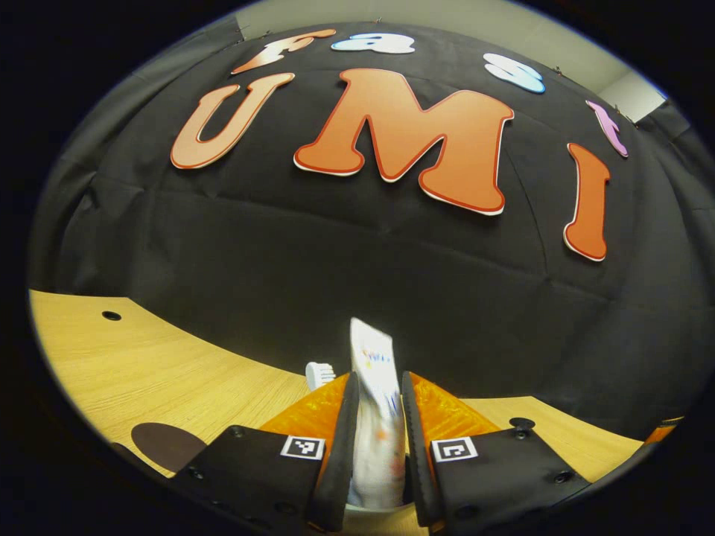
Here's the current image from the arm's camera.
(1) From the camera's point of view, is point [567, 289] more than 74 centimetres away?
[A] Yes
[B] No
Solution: [B]
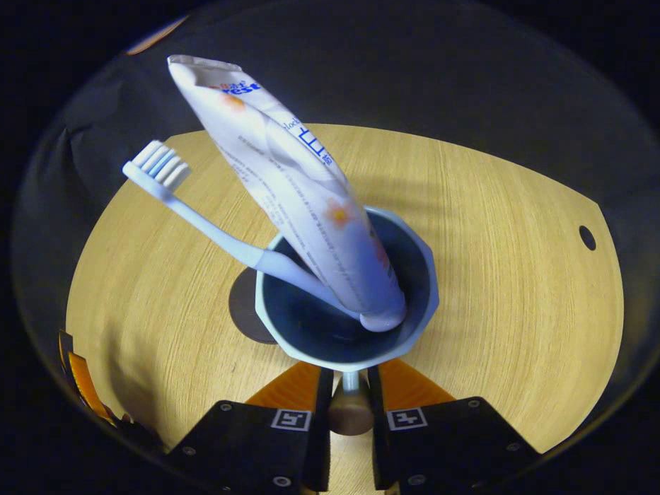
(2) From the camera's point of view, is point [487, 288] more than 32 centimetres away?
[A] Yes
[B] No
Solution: [B]
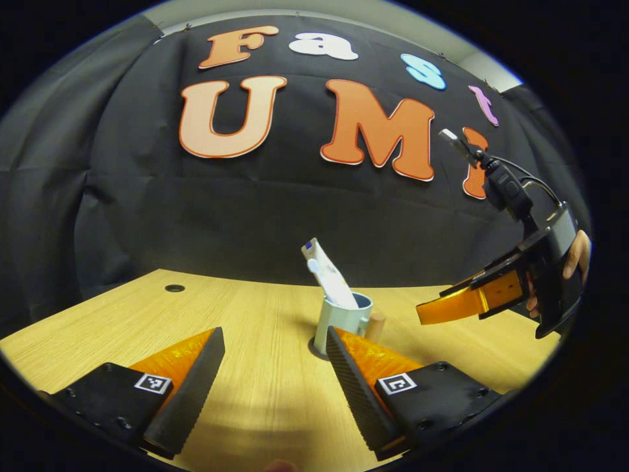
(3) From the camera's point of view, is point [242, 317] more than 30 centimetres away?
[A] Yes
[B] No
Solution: [A]
